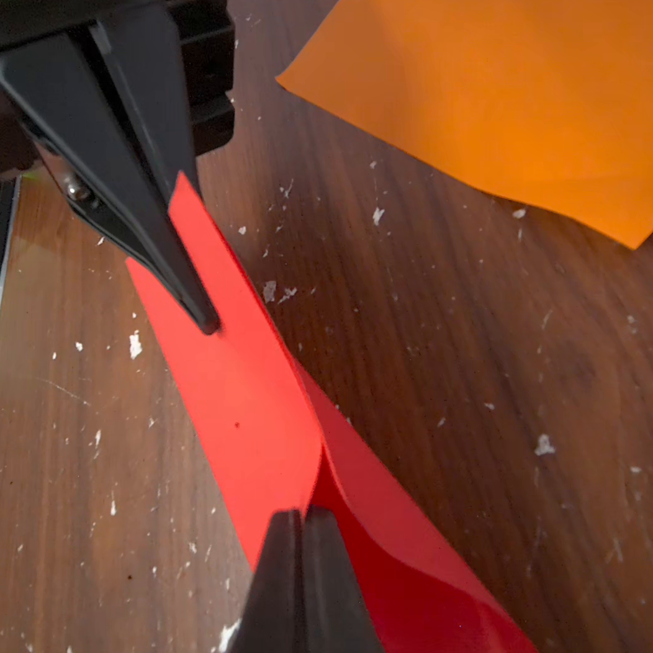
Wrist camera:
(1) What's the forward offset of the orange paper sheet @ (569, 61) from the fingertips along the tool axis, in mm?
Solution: 116 mm or so.
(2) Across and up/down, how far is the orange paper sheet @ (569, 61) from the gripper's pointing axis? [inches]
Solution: It's 4.2 in right and 3.6 in up in the gripper's frame.
